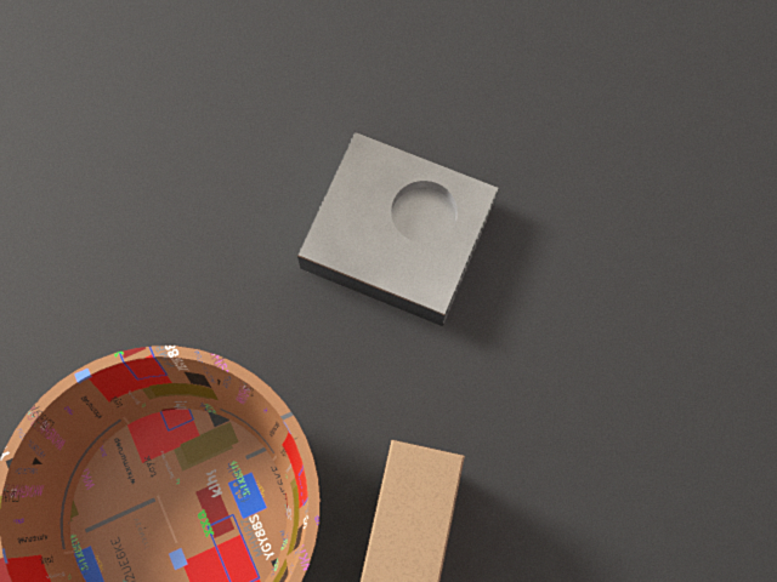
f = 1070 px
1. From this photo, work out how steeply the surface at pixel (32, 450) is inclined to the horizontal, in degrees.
80°
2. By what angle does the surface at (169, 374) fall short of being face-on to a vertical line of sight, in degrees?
77°
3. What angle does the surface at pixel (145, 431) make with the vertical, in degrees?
90°
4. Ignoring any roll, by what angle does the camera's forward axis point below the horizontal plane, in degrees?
74°
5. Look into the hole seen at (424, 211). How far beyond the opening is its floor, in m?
0.009 m
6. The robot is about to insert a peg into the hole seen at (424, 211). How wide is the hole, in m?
0.031 m
